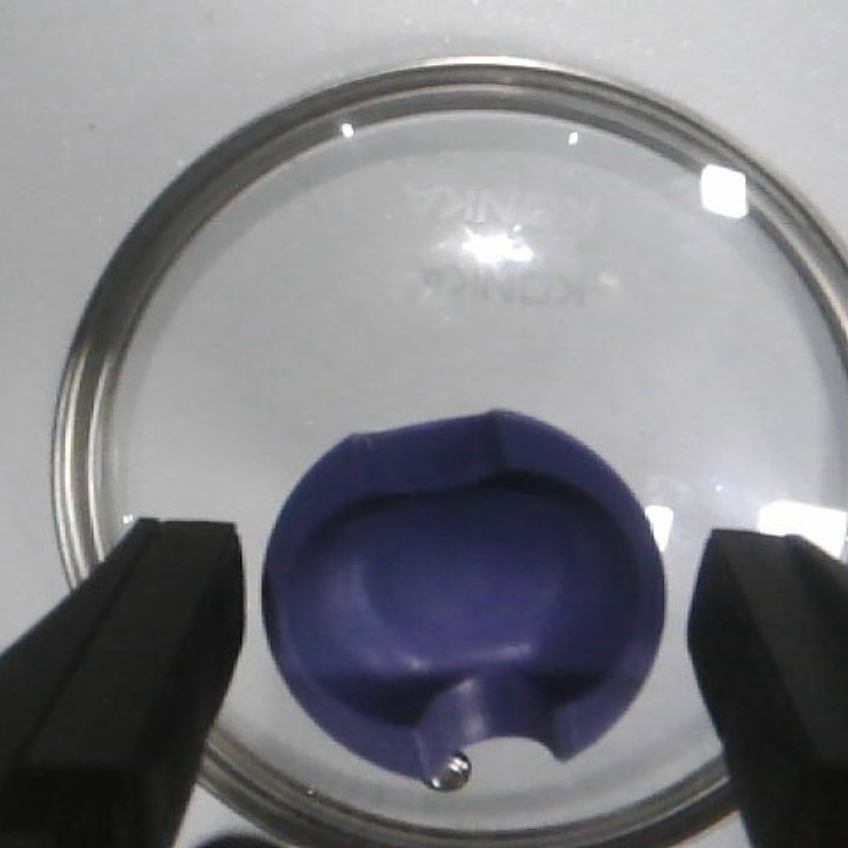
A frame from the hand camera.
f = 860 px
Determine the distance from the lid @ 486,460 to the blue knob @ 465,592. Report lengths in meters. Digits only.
0.023
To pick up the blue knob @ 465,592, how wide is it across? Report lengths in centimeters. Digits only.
6.2
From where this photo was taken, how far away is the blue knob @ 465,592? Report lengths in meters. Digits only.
0.140
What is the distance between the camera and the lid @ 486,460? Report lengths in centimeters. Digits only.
13.4
